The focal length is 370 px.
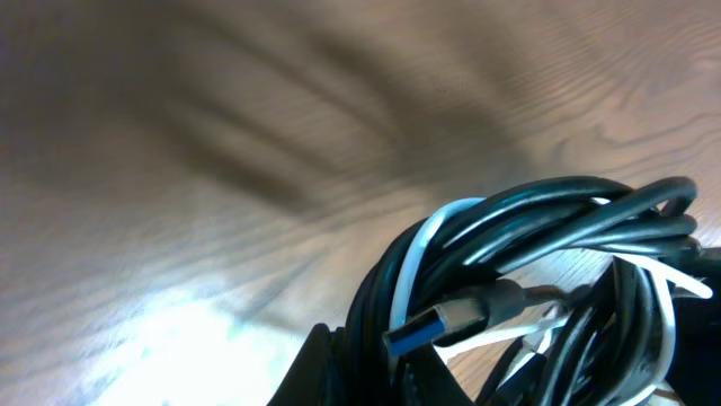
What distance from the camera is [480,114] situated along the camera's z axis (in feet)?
0.964

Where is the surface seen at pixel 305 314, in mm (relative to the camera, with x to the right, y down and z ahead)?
(-37, 69, 231)

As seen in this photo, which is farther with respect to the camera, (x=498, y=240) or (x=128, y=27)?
(x=128, y=27)

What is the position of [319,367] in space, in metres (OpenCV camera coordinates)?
(-0.008, 0.030, 0.067)

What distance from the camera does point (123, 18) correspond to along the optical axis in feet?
0.595

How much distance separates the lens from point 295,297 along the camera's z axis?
8.97 inches

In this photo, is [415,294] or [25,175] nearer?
[415,294]

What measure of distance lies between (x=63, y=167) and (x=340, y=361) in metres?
0.176

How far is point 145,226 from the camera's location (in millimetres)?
189

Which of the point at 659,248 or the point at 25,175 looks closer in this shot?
the point at 659,248

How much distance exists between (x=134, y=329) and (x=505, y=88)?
31.1 centimetres

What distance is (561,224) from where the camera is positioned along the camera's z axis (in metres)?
0.094

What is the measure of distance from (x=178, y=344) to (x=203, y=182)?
0.090m

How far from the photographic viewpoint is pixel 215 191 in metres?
0.204

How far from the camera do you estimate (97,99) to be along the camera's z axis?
0.178 m

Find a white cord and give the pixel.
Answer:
[411,271]

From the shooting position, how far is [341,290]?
242 millimetres

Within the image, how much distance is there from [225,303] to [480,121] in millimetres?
229

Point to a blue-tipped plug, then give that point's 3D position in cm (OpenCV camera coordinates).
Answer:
(434, 327), at (1.4, 2.4, 7.1)
